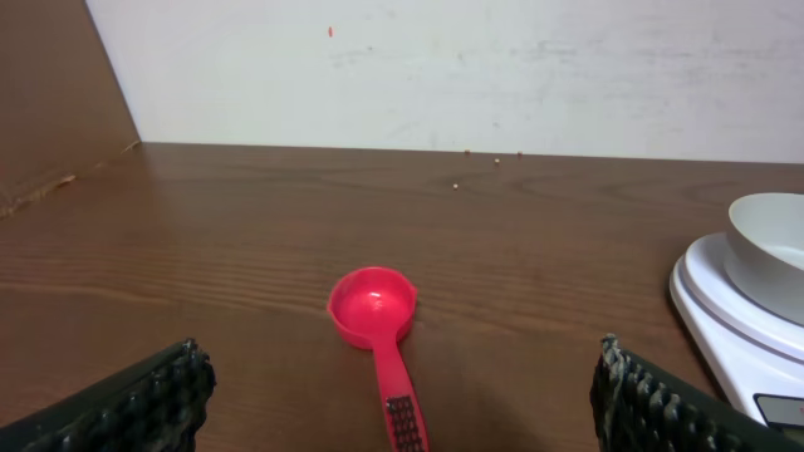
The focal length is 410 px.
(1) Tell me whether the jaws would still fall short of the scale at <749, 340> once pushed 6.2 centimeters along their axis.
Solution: Yes.
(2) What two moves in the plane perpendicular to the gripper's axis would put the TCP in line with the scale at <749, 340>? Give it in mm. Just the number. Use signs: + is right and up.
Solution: [+232, -117]
